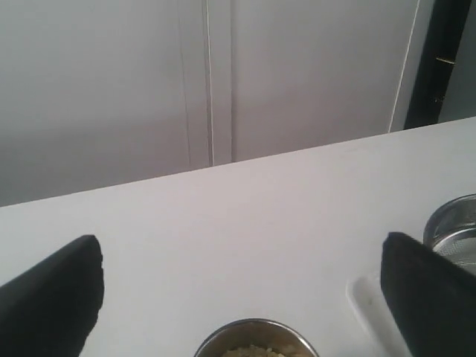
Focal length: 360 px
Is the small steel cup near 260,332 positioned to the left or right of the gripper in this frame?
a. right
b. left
a.

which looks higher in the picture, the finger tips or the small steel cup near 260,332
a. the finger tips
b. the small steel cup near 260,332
a.

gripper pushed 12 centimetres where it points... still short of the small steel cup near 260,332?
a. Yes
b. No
b.

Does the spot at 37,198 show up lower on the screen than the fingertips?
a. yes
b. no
b.

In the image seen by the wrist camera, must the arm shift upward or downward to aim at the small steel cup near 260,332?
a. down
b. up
a.

